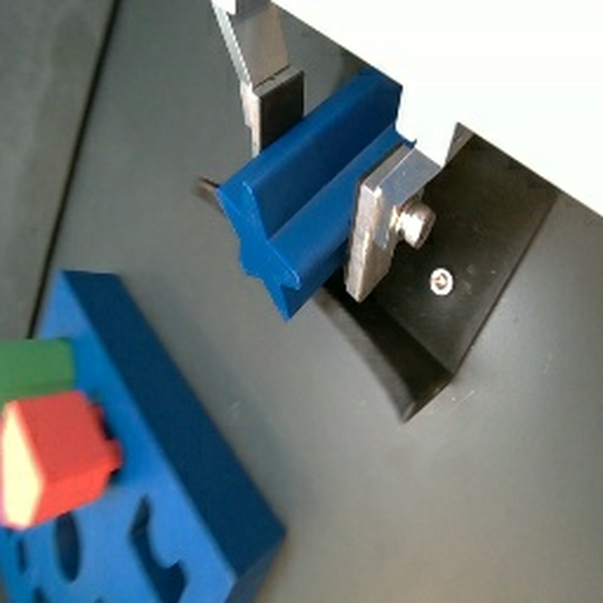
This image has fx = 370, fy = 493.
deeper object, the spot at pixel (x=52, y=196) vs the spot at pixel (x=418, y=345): The spot at pixel (x=52, y=196)
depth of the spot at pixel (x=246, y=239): 14.7 cm
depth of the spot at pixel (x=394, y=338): 16.2 cm
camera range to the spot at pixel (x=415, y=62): 7.4 cm
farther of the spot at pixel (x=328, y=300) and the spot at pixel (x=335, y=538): The spot at pixel (x=335, y=538)
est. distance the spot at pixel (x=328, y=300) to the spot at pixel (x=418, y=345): 5.3 cm
